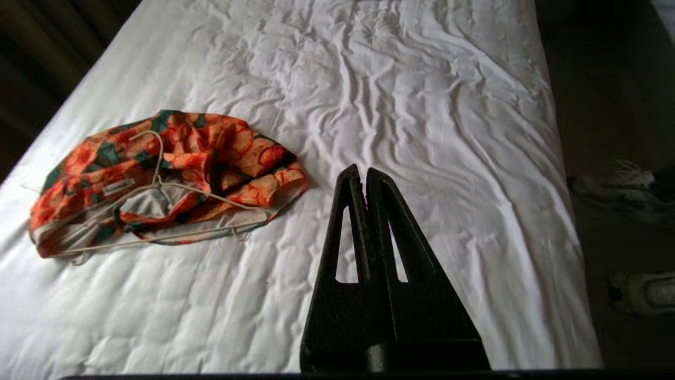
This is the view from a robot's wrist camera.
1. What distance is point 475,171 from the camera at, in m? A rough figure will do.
About 0.6 m.
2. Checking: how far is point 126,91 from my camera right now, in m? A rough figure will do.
About 0.9 m.
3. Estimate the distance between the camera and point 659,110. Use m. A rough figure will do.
About 1.2 m.
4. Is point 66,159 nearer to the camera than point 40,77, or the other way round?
Point 66,159.
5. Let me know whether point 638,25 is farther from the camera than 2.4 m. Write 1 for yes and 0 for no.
0
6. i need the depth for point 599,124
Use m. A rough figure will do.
About 1.4 m.
